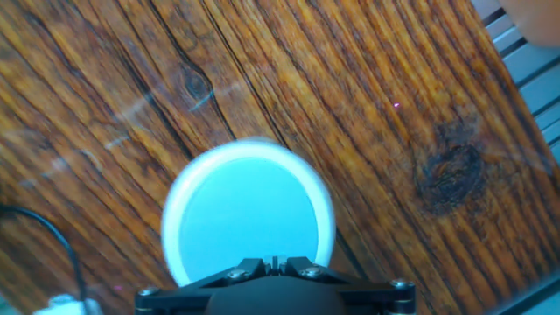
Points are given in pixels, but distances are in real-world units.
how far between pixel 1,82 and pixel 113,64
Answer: It's about 0.114 m.
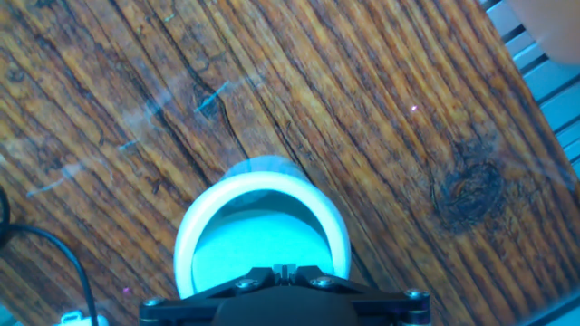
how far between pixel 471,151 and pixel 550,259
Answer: It's about 0.166 m.
